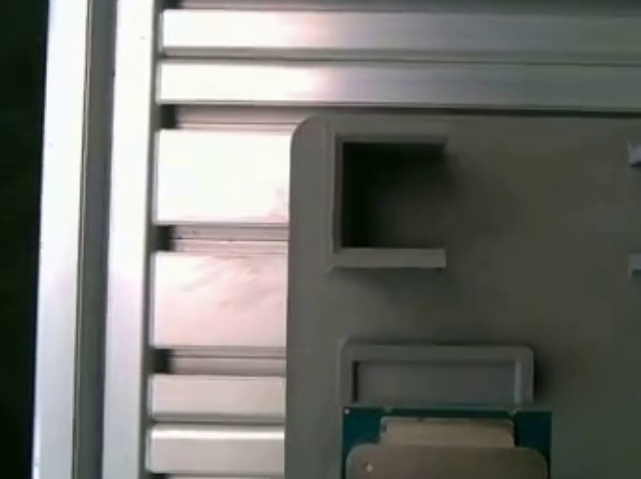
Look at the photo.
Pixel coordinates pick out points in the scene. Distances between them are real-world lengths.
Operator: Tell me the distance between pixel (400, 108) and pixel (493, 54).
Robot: 3.6 centimeters
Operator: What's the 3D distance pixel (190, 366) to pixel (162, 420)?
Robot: 1.9 centimeters
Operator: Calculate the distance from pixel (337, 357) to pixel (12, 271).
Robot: 99.3 centimeters
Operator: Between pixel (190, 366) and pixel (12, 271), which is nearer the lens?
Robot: pixel (190, 366)
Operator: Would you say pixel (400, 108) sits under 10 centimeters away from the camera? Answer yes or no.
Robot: no
